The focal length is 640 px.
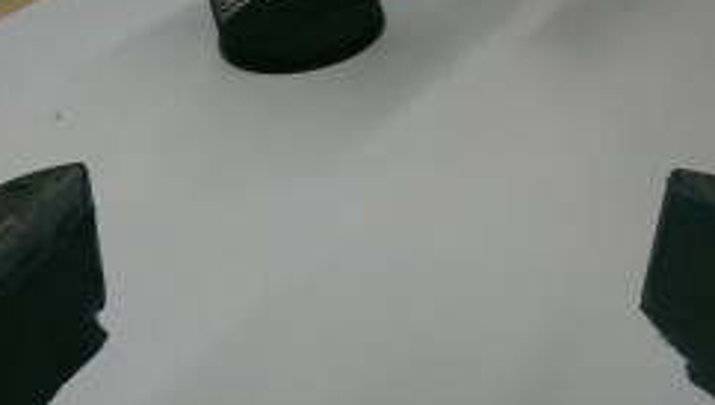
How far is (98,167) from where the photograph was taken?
10.12 inches

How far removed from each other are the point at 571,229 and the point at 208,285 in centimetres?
11.5

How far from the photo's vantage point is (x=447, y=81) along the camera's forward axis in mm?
274

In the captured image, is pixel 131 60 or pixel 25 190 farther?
pixel 131 60

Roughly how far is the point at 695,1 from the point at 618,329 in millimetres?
200

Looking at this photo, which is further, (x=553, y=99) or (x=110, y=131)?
(x=110, y=131)

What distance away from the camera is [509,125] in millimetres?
246

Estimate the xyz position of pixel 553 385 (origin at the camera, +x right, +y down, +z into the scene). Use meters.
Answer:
(0.049, 0.046, 0.160)

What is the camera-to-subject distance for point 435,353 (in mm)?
172

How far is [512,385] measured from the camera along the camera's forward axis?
162 mm

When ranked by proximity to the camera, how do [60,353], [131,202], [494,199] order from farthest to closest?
[131,202]
[494,199]
[60,353]

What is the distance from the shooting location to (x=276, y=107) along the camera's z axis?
275 millimetres

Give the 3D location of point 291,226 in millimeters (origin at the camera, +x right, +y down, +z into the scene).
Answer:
(-23, 8, 216)

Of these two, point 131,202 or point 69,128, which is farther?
point 69,128

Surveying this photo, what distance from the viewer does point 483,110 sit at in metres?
0.255

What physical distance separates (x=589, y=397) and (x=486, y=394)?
25mm

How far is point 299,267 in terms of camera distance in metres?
0.201

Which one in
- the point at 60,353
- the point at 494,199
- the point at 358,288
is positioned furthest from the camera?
the point at 494,199

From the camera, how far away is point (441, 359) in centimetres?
17.0

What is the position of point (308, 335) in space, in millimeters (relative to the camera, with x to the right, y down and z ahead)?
(-14, 38, 180)

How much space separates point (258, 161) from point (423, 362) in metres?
0.112

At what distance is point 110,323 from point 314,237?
0.227 ft

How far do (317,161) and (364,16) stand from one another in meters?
0.102
